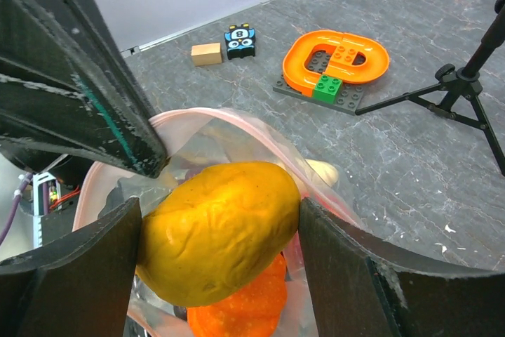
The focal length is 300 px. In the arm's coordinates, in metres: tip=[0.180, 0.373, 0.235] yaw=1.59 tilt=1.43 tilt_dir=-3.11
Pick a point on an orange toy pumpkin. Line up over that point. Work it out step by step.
Orange toy pumpkin: at (261, 307)
Going straight down, the gripper lands at: (220, 203)
Gap right in the image ~ 0.015 m
Gap up in the image ~ -0.041 m
Image right, in the arm's axes = (cos(yaw), sin(yaw)) = (cos(1.59), sin(1.59)) = (-0.019, 1.000)
Image up, in the arm's axes = (-sin(yaw), cos(yaw)) = (-1.000, -0.019)
Move = gap right * image right + gap up * image up = 0.015 * (-0.019, 1.000) + (-0.041) * (-1.000, -0.019) = (0.041, 0.016) m
New position = tip + move = (0.180, 0.373) + (0.041, 0.016) = (0.221, 0.389) m
Length of the move = sqrt(0.041**2 + 0.016**2) = 0.044 m
Lined up already (within 0.02 m)? 0.044 >= 0.02, so no
